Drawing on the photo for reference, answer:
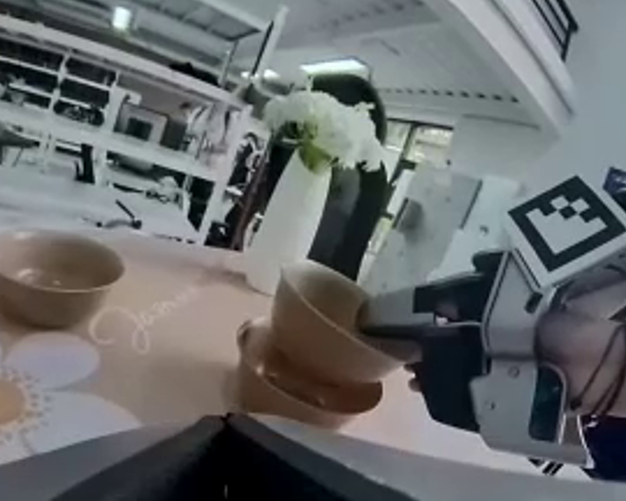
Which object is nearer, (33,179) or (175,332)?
(175,332)

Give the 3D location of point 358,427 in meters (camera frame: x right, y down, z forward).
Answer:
(0.043, 0.152, 0.293)

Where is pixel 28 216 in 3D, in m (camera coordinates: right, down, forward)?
(-0.382, -0.045, 0.374)

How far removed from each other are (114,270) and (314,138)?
0.260m

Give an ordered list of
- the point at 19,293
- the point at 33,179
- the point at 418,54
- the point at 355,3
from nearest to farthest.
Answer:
the point at 19,293, the point at 33,179, the point at 355,3, the point at 418,54

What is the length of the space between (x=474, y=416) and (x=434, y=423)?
0.148m

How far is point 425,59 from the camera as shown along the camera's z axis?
3551mm

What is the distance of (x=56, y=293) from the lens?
196mm

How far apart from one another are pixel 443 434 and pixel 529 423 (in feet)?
0.643

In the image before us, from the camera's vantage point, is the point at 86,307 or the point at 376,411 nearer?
the point at 86,307

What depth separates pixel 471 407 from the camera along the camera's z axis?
227mm

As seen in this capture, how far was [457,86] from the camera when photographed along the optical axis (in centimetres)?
391.9

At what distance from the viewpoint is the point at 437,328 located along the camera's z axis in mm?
233

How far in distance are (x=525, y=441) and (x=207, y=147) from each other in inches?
88.75

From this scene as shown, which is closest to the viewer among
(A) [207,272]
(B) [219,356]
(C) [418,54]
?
(B) [219,356]

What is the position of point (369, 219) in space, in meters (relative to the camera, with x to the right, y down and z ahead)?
(0.104, -0.056, 0.649)

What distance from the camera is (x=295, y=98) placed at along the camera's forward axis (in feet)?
1.286

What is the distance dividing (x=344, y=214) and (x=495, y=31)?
8.612 ft

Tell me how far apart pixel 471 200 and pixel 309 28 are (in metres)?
2.595

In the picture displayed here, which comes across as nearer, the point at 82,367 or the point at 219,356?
the point at 82,367

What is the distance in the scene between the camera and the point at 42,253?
0.256 metres

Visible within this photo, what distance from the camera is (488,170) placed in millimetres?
3846

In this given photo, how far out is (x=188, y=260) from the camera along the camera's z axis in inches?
18.66
